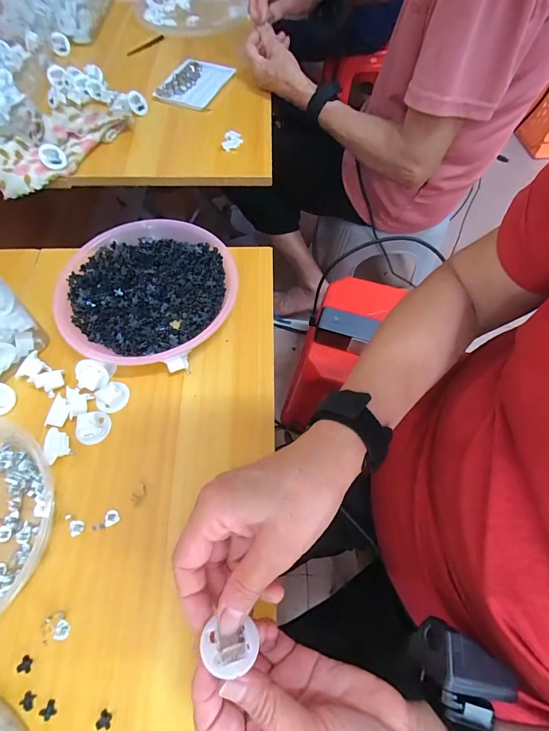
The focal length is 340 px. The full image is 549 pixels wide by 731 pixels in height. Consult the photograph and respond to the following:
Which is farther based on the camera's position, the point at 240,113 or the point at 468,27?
the point at 240,113

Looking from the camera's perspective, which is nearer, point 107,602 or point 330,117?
point 107,602

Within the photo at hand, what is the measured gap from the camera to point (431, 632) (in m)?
0.22

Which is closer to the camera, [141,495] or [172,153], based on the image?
[141,495]

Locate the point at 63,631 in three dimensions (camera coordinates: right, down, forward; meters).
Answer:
(-0.165, 0.208, 0.269)

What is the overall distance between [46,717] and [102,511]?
0.14m

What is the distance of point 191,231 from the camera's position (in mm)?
416

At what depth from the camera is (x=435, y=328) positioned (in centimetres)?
27.3

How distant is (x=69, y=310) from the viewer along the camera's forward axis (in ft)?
1.21

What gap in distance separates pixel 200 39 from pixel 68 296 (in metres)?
0.62

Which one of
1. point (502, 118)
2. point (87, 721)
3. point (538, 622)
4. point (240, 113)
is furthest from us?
point (240, 113)

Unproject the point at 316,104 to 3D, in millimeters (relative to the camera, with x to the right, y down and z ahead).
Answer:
(68, -427, 562)

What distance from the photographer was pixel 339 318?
61.0cm

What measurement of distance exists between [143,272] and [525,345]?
38.3cm

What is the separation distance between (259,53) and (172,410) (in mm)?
607

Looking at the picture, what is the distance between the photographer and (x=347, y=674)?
21.7 cm

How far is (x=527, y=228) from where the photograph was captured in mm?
224

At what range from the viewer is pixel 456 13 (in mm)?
377

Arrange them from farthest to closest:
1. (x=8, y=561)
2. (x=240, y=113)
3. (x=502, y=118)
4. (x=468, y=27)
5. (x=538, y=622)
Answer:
(x=240, y=113)
(x=502, y=118)
(x=468, y=27)
(x=8, y=561)
(x=538, y=622)

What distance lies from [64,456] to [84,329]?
131 mm

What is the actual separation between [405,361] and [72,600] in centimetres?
32.6

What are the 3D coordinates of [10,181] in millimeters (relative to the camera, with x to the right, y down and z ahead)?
(-375, -262, 488)

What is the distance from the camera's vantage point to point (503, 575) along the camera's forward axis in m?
0.22
